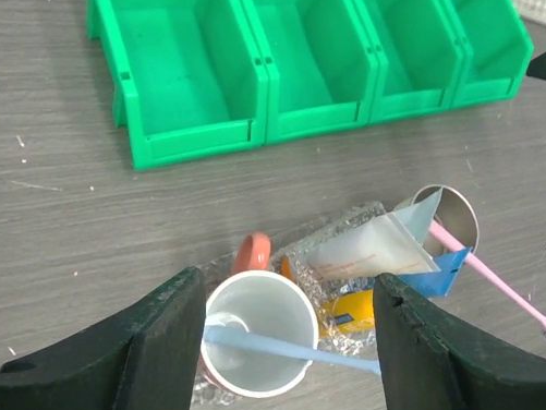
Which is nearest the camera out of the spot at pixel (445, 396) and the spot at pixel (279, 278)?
Pretty sure it's the spot at pixel (445, 396).

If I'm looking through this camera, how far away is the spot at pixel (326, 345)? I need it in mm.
354 mm, roughly.

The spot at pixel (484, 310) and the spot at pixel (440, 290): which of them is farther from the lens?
The spot at pixel (484, 310) sits farther back.

